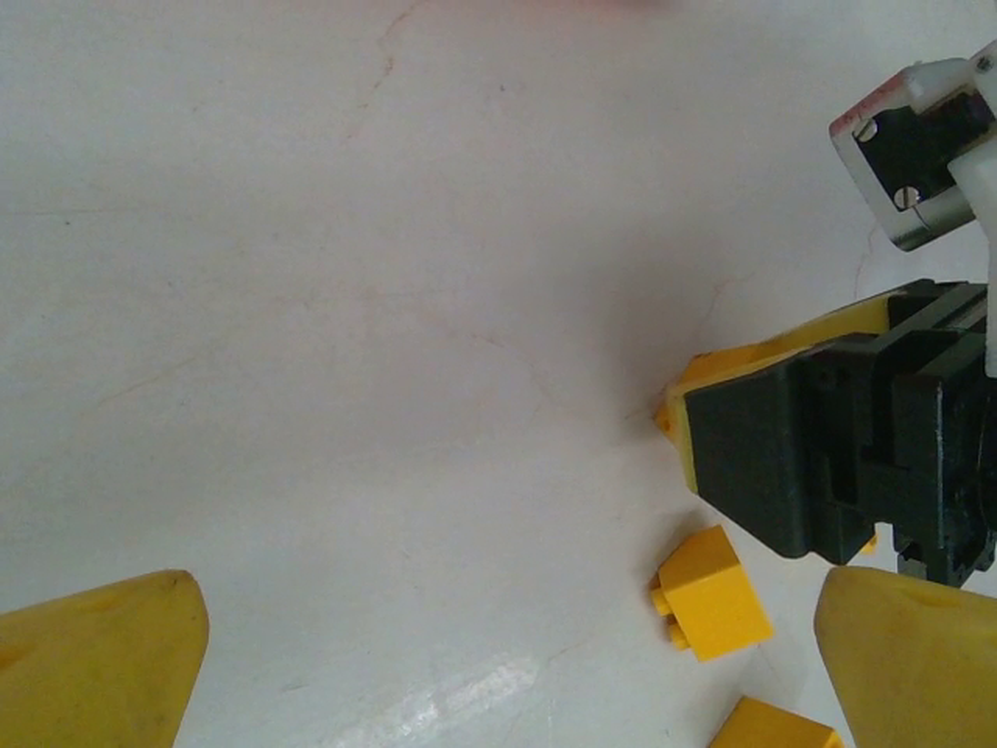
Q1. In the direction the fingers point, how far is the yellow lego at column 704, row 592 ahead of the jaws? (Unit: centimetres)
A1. ~9.0cm

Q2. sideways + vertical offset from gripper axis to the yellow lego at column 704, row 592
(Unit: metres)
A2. right 0.070m and down 0.090m

